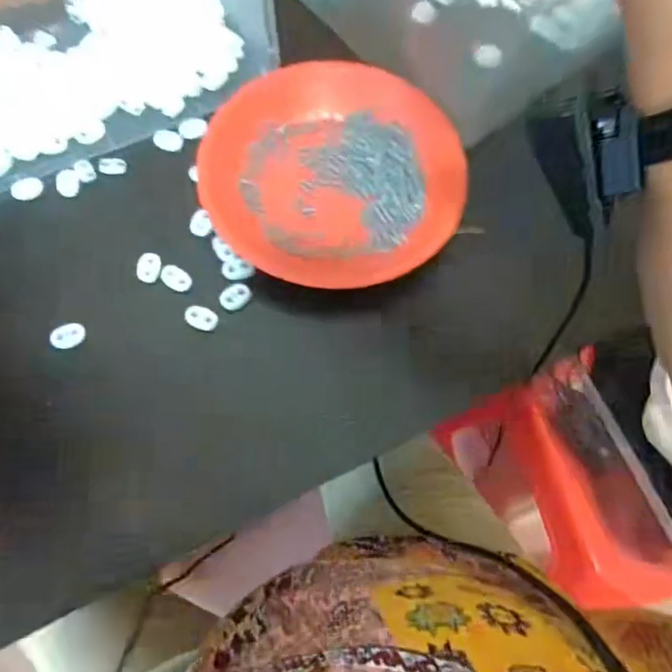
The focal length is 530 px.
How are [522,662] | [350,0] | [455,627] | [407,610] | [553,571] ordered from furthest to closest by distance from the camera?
[553,571] → [350,0] → [407,610] → [455,627] → [522,662]

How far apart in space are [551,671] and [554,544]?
0.51 metres

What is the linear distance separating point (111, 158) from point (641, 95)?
1.191 feet

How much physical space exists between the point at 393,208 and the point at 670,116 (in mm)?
210

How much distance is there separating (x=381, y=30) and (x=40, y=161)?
313 millimetres

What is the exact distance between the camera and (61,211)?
1.351 ft

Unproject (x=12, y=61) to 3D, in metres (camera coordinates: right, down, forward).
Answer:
(-0.265, -0.223, 0.444)

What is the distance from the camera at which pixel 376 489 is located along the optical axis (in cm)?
52.4

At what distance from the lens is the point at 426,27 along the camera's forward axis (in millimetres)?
498

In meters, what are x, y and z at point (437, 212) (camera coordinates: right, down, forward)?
(0.074, -0.090, 0.408)

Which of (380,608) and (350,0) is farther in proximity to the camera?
(350,0)

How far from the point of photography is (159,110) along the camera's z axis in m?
0.44

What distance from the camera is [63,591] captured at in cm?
38.4

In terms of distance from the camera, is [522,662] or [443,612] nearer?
[522,662]

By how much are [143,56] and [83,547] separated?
40.6 cm

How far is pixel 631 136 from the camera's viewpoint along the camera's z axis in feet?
0.78

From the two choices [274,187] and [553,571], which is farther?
[553,571]

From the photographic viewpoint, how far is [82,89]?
440mm

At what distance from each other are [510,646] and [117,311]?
0.38 meters

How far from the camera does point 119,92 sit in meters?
0.44

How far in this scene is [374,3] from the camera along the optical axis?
505 millimetres

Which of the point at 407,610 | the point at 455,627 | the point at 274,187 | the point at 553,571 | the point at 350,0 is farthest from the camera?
the point at 553,571

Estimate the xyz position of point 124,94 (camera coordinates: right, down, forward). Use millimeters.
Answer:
(-172, -194, 441)
